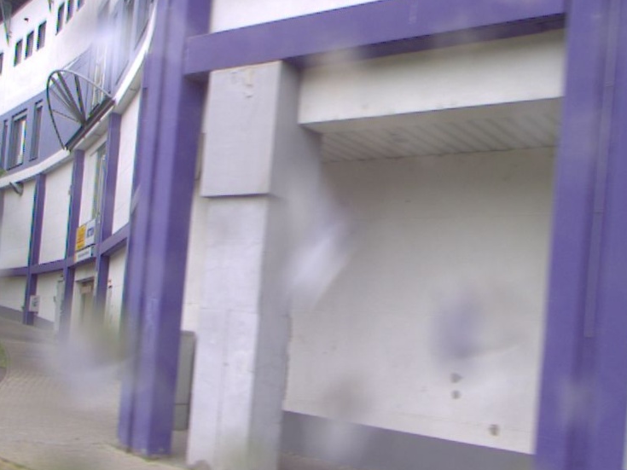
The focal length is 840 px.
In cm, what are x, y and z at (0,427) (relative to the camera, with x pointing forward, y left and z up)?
(1034, 385, -228)

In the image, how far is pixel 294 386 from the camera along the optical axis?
10628mm

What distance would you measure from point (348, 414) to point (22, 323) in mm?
36627

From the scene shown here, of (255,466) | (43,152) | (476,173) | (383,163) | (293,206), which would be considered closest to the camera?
(255,466)

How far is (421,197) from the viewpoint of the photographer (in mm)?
9947

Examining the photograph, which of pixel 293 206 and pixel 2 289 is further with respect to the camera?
pixel 2 289

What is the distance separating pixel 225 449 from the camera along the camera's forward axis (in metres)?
8.39

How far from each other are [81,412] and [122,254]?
15.1 metres

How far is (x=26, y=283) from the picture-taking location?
42.5 metres

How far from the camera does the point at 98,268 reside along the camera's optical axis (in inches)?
1181

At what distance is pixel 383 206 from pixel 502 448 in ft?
10.3

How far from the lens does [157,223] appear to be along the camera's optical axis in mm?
9402

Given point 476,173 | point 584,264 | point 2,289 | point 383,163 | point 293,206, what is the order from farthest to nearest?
point 2,289
point 383,163
point 476,173
point 293,206
point 584,264

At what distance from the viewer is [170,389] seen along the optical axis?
914 centimetres

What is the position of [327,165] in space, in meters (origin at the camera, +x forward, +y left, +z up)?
(10.85, -0.18, 0.83)

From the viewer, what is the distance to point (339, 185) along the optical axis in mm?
10710

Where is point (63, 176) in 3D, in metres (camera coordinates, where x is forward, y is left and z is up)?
(40.06, 11.43, 2.51)

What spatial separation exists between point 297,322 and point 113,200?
2055cm

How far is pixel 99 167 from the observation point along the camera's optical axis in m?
35.0

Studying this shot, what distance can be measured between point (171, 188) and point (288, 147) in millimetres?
1470

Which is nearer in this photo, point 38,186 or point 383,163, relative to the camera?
point 383,163

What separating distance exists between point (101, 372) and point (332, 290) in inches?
597

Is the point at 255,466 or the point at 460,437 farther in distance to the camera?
the point at 460,437
